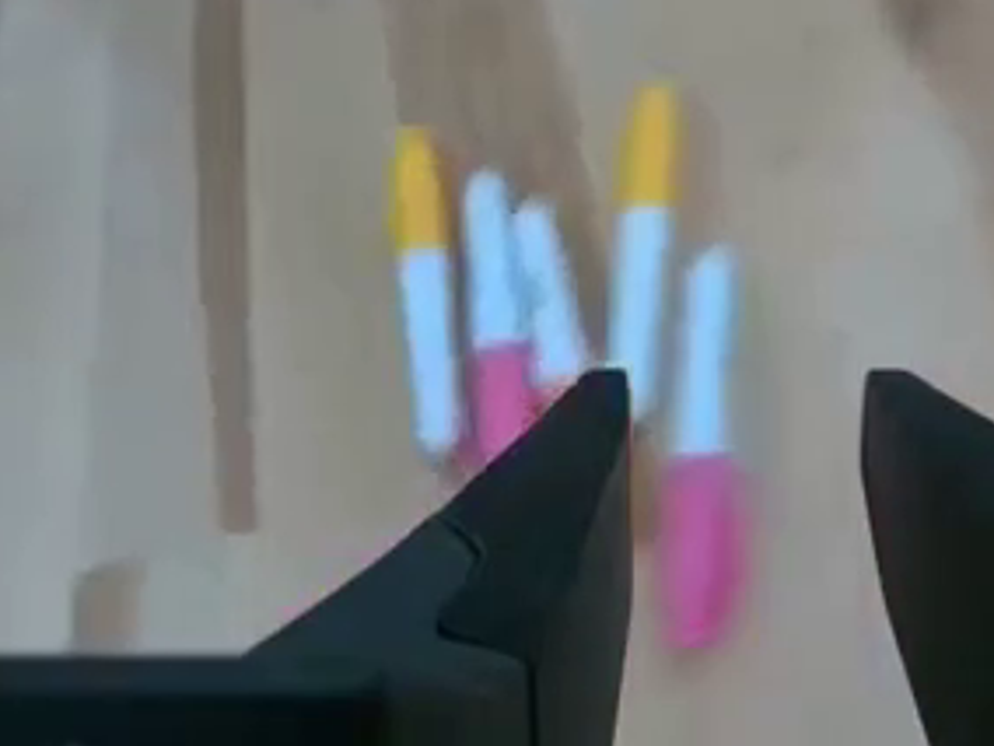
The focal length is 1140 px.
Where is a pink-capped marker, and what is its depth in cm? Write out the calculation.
Pixel: (708, 544)
Opposite edges: (705, 253), (705, 646)
Apparent size = 646 − 253 = 393 px
Actual size ≈ 8.5 cm
Distance from the camera = focal length × actual size / apparent size = 1140 × 8.5 / 393 = 24.7 cm
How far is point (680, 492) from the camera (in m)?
0.23
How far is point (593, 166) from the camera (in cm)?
29.1
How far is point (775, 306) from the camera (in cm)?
26.1
